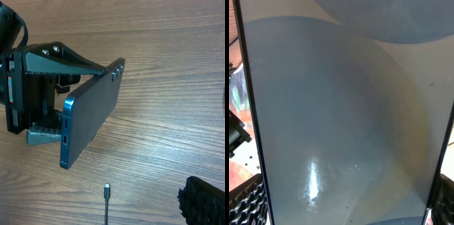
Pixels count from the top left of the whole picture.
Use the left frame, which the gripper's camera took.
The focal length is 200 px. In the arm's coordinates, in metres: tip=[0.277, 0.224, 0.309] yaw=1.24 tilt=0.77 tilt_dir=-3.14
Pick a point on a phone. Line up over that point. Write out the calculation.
Phone: at (90, 112)
Going straight down, the gripper lands at: (137, 175)
Gap right in the picture: about -0.024 m
Gap up in the picture: about 0.061 m
Picture right, in the arm's axes = (cos(yaw), sin(yaw)) = (cos(1.24), sin(1.24)) = (0.325, 0.946)
Picture up, in the arm's axes = (-sin(yaw), cos(yaw)) = (-0.946, 0.325)
Move = gap right * picture right + gap up * picture up = -0.024 * (0.325, 0.946) + 0.061 * (-0.946, 0.325) = (-0.066, -0.003) m
Target = tip + move = (0.277, 0.224) + (-0.066, -0.003) = (0.211, 0.221) m
Distance to move = sqrt((-0.066)^2 + (-0.003)^2) = 0.066 m
Lined up already (within 0.02 m)? 0.066 >= 0.02, so no
